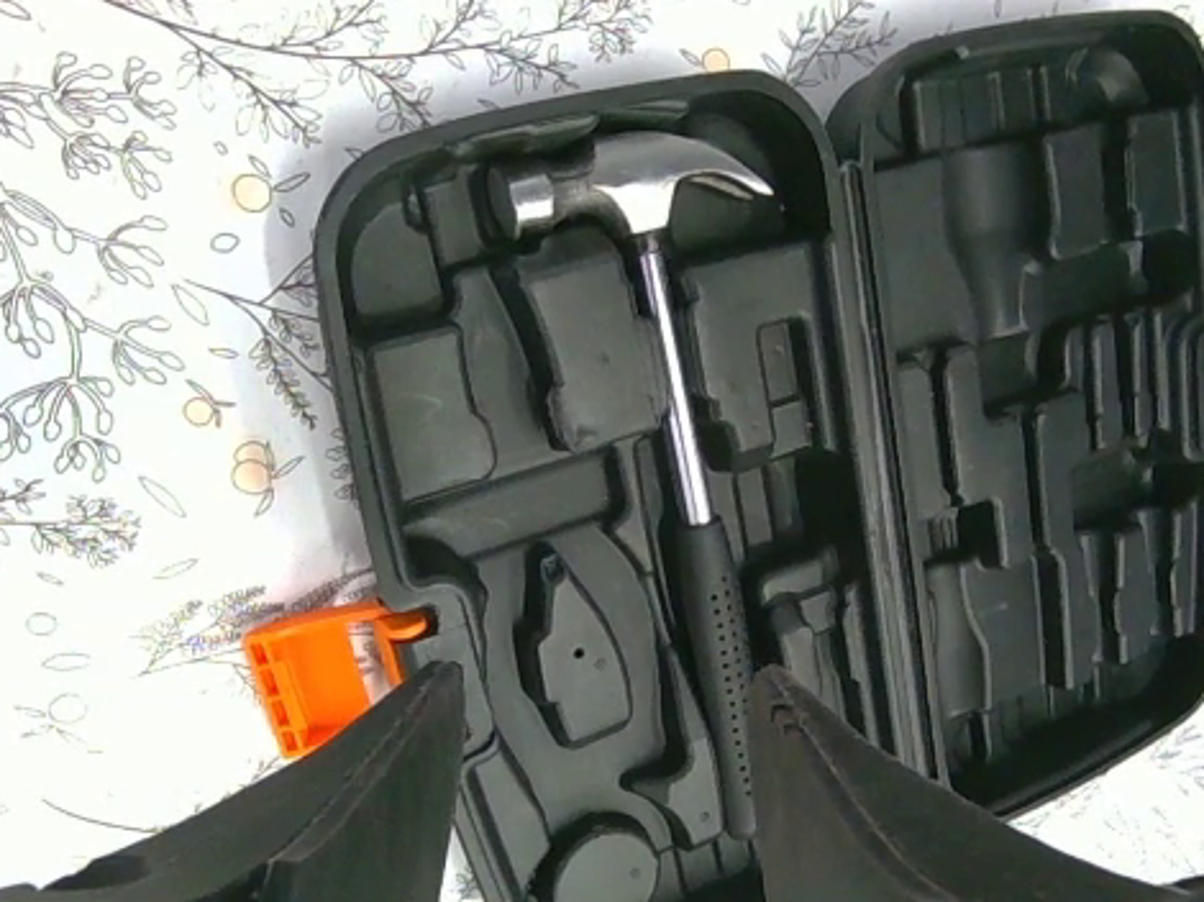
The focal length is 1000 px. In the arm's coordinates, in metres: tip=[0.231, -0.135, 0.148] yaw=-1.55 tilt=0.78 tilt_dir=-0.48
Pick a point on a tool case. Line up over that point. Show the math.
Tool case: at (959, 380)
Spot straight below the gripper: (416, 544)
Error right in the picture ~ 0.172 m
Error up in the picture ~ 0.038 m
Picture right, in the arm's axes = (cos(yaw), sin(yaw)) = (cos(-1.55), sin(-1.55)) = (0.021, -1.000)
Picture up, in the arm's axes = (-sin(yaw), cos(yaw)) = (1.000, 0.021)
Move = error right * picture right + error up * picture up = 0.172 * (0.021, -1.000) + 0.038 * (1.000, 0.021) = (0.042, -0.171) m
Goal = tip + move = (0.231, -0.135) + (0.042, -0.171) = (0.273, -0.306) m
Length of the move = sqrt(0.042**2 + (-0.171)**2) = 0.176 m
Lined up to begin with (within 0.02 m)? 0.176 >= 0.02, so no
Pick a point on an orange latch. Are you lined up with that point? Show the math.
Orange latch: at (303, 662)
Spot straight below the gripper: (416, 544)
Error right in the picture ~ -0.026 m
Error up in the picture ~ -0.032 m
Picture right, in the arm's axes = (cos(yaw), sin(yaw)) = (cos(-1.55), sin(-1.55)) = (0.021, -1.000)
Picture up, in the arm's axes = (-sin(yaw), cos(yaw)) = (1.000, 0.021)
Move = error right * picture right + error up * picture up = -0.026 * (0.021, -1.000) + (-0.032) * (1.000, 0.021) = (-0.033, 0.025) m
Goal = tip + move = (0.231, -0.135) + (-0.033, 0.025) = (0.198, -0.110) m
Length of the move = sqrt((-0.033)**2 + 0.025**2) = 0.041 m
Lined up (within 0.02 m)? 0.041 >= 0.02, so no
